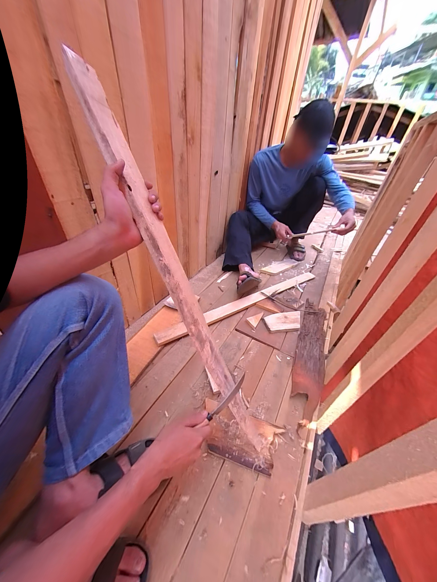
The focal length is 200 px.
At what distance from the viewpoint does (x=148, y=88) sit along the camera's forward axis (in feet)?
1.843

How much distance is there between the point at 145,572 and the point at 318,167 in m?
1.579

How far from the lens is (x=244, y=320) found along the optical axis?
875 mm

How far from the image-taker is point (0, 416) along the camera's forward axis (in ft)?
0.969

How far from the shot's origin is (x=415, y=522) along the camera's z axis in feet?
2.063

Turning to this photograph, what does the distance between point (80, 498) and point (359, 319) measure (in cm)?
76.2

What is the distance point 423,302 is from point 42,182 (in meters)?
0.763

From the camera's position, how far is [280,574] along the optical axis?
1.224 ft

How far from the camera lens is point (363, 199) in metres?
2.278

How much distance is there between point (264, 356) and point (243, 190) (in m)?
1.056

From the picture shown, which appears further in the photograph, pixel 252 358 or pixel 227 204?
pixel 227 204

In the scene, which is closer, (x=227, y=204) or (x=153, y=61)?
(x=153, y=61)

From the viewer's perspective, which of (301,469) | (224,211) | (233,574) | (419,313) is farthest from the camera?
(224,211)

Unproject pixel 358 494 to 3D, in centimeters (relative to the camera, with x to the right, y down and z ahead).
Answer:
(20.6, 29.9, 29.4)

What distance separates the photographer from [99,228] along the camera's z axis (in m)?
0.309

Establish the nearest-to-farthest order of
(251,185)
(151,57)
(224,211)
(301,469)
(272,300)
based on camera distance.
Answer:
1. (301,469)
2. (151,57)
3. (272,300)
4. (224,211)
5. (251,185)

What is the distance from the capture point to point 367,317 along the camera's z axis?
0.572 meters

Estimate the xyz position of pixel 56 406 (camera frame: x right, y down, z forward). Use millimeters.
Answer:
(-283, 202, 350)

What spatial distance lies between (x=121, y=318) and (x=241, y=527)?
503 mm

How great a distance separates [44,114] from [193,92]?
1.799ft

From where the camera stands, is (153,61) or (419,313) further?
(153,61)

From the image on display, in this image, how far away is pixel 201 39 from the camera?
0.626m

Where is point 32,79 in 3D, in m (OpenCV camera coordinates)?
(-0.339, -0.386, 0.366)
